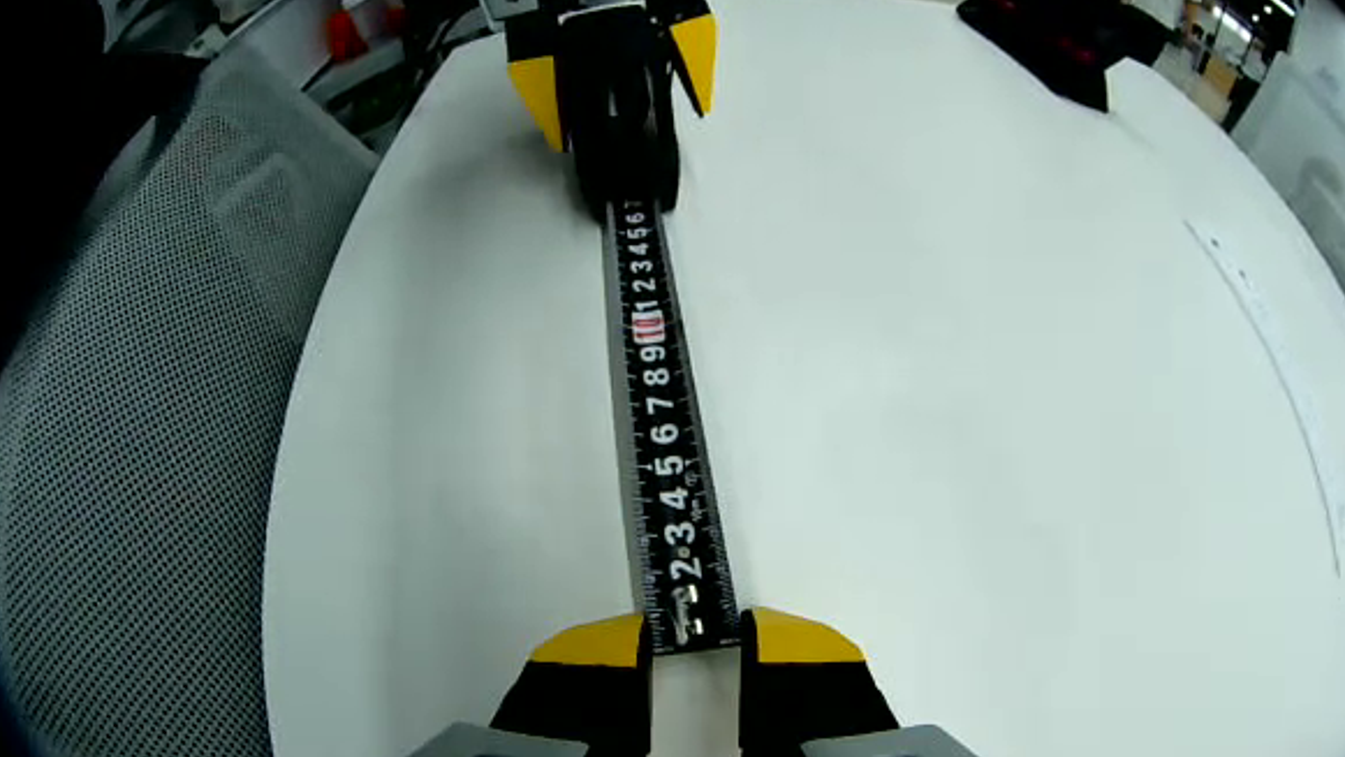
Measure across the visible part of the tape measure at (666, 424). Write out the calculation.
Real span ≈ 2.4 cm
Edge pixels: (620, 433), (698, 418)
Span in the image = sqrt((698 - 620)^2 + (433 - 418)^2) = 79 px
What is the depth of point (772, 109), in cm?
24.6
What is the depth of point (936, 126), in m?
0.234
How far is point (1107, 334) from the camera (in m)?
0.160
